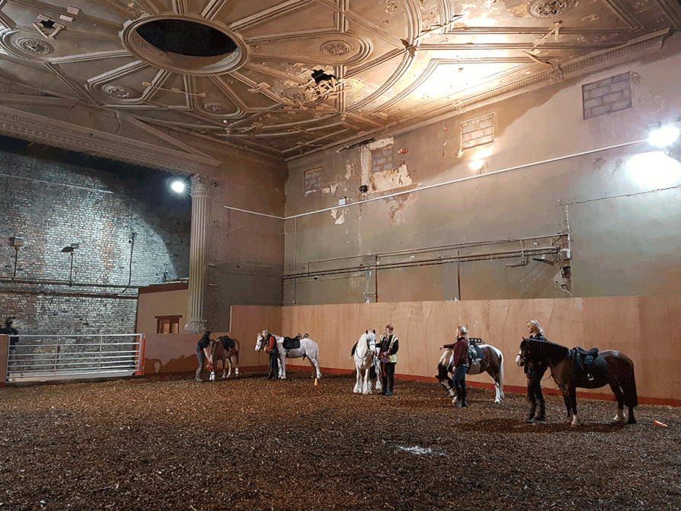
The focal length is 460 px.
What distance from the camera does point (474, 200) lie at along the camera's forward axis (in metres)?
13.5

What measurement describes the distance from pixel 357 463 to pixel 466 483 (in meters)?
1.17

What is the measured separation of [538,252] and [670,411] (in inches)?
182

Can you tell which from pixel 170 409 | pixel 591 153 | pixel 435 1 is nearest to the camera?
pixel 170 409

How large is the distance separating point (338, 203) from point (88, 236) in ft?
32.4

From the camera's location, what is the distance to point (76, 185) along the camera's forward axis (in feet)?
58.3

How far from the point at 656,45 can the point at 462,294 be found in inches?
296

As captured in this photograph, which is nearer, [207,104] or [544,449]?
[544,449]

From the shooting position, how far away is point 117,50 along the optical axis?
432 inches

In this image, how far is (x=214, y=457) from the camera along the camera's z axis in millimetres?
5034

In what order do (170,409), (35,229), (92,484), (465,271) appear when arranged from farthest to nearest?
(35,229)
(465,271)
(170,409)
(92,484)

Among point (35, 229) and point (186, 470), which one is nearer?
point (186, 470)

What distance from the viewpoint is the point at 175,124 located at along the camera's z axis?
1524cm

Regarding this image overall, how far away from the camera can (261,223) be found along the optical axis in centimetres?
1802

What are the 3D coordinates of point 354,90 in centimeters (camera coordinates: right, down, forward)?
(40, -479, 1342)

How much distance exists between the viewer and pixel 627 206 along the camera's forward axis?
10.8 m

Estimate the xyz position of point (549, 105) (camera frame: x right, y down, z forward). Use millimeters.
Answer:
(5545, -3974, 12359)

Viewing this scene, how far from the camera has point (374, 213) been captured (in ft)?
52.4

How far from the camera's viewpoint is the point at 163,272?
19823 millimetres

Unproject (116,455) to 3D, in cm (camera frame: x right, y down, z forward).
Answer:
(-251, 223, 512)

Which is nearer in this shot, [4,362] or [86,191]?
[4,362]

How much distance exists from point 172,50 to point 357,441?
10.2 meters

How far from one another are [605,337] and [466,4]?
25.1ft
